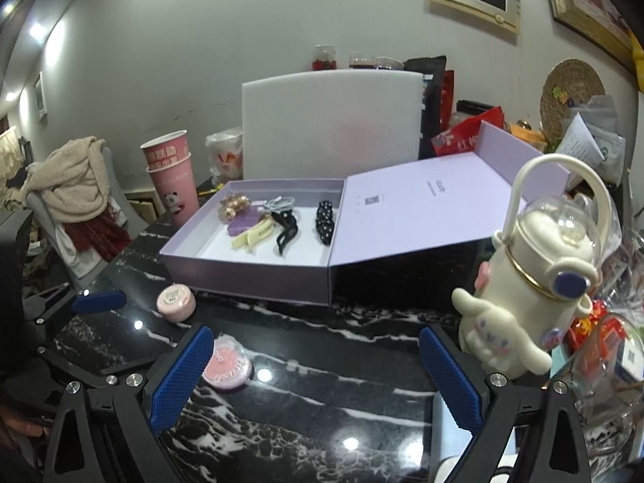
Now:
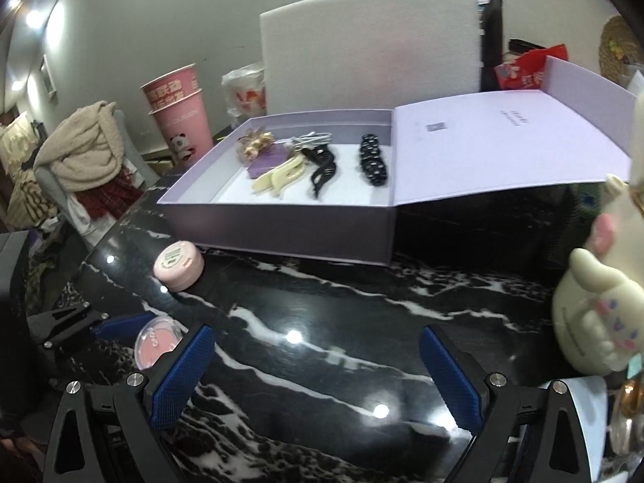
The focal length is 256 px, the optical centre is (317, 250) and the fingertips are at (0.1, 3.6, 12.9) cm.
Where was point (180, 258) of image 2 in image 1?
[179, 297]
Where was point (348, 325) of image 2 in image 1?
[301, 345]
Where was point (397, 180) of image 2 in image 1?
[334, 246]
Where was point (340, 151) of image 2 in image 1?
[302, 214]
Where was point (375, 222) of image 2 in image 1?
[319, 276]
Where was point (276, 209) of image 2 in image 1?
[249, 266]
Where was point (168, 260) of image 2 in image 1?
[169, 298]
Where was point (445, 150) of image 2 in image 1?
[373, 222]
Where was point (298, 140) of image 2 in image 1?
[268, 206]
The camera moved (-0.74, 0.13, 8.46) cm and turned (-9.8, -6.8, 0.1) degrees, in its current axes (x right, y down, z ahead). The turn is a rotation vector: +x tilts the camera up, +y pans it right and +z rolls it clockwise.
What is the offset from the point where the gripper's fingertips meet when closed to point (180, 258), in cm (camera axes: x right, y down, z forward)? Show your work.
In image 1: (179, 297)
Lens distortion: too large to triangulate
Depth: about 20.7 cm
Right of the camera: about -12.4 cm
Down from the camera: about 0.8 cm
Offset = (right, down, depth) - fingertips = (-12.4, 0.8, 20.7) - (0.1, 3.6, 12.9) = (-12.5, -2.8, 7.8) cm
Would closing now pinch that exact spot? no
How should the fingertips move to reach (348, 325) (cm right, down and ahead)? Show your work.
In image 1: (301, 345)
Lens distortion: too large to triangulate
Depth: about 16.7 cm
Right of the camera: about 2.1 cm
Down from the camera: about 5.1 cm
Offset = (right, down, depth) - fingertips = (2.1, 5.1, 16.7) - (0.1, 3.6, 12.9) = (2.0, 1.5, 3.8) cm
Would closing now pinch that exact spot? no
